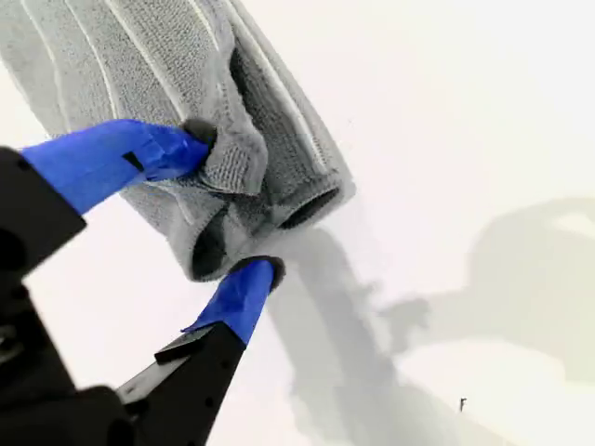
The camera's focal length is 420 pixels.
**Distance of the spot at 582,111 from the lens (metres)? Just the number.**
0.125

**Distance of the spot at 371,249 from the lens (metres)? Just the number.**
0.164

**Distance of the spot at 513,26 from the lens (metres)? Just the number.**
0.128

